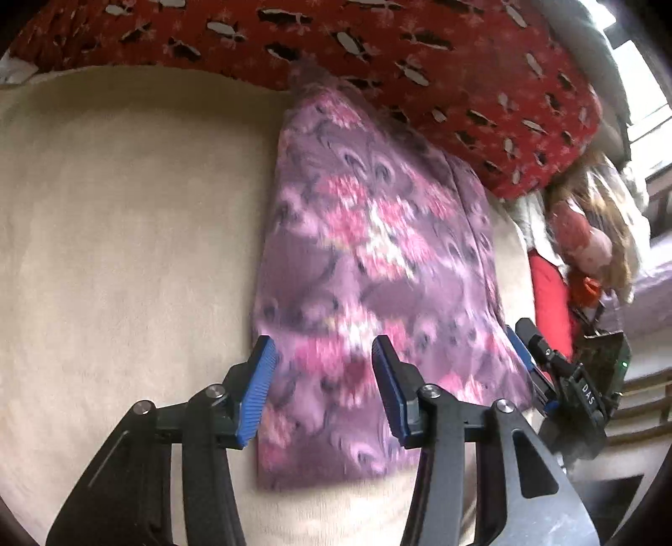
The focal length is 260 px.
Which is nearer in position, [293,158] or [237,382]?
[237,382]

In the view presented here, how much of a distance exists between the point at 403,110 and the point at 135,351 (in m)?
0.380

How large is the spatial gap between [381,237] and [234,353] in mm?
110

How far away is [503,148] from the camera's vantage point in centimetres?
30.0

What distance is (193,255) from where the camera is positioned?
147 mm

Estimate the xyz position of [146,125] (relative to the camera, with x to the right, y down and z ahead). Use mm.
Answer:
(-155, -131, 156)

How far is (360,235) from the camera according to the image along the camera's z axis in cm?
14.5

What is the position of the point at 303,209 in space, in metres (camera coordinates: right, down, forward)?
(-0.012, -0.036, 0.137)

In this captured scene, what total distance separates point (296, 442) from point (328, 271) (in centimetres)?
9.2

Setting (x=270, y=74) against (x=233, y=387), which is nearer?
(x=233, y=387)

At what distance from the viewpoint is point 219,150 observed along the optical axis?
7.12 inches

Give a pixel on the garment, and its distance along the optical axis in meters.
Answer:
(370,269), 0.143 meters

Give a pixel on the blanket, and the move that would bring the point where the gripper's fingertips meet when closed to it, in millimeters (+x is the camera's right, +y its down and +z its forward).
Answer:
(125, 251), offset (-126, -50, -3)

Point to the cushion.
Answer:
[420,50]

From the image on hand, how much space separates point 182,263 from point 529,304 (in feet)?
1.559

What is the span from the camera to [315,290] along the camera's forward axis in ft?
0.429

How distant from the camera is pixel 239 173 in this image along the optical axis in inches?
7.13

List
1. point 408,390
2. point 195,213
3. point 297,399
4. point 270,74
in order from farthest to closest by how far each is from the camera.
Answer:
point 270,74, point 195,213, point 297,399, point 408,390

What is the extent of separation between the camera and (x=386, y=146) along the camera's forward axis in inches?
7.16

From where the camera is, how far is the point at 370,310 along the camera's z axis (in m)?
0.137
